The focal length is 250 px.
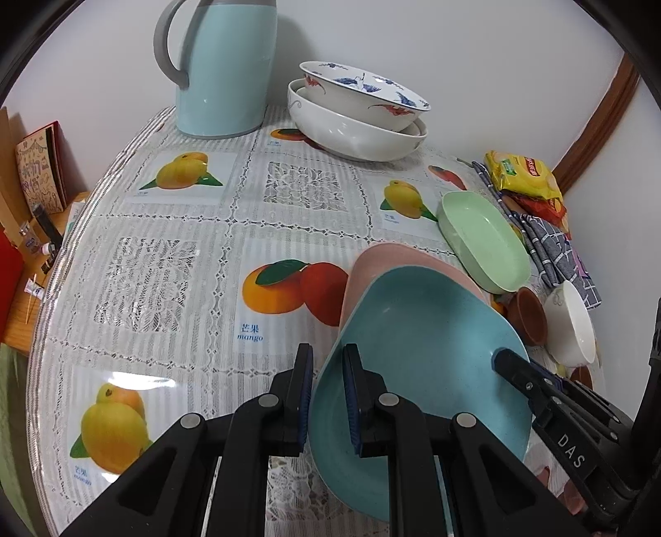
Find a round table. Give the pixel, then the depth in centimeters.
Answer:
(174,256), 16.7 centimeters

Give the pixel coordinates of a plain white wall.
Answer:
[455, 41]

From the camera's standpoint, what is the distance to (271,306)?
0.171 meters

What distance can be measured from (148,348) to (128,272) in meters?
0.064

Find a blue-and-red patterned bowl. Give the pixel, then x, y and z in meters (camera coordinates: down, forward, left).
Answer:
[360, 97], at (-0.197, 0.208, -0.035)

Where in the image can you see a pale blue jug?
[225, 70]

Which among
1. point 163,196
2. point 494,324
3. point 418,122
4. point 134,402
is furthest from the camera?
point 418,122

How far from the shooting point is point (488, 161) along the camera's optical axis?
413mm

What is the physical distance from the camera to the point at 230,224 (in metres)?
0.195

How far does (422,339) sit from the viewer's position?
14.5cm

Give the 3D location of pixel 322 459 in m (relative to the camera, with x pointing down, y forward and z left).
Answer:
(0.072, 0.089, 0.002)

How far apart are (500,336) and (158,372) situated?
22.7 cm

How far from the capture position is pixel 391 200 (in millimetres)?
263

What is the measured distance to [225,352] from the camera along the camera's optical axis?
5.81 inches

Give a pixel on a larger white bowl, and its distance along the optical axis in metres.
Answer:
(351, 132), 0.230 metres

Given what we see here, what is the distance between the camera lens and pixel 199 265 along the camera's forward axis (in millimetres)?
170

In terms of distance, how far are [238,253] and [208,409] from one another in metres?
0.113

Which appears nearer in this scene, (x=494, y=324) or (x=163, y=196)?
(x=494, y=324)

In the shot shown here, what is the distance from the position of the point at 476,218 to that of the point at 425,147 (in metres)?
0.199

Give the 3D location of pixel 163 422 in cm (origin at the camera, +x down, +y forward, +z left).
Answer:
(8.1, 11.3, 9.8)

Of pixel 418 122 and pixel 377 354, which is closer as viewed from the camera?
pixel 377 354

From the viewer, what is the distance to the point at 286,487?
115mm
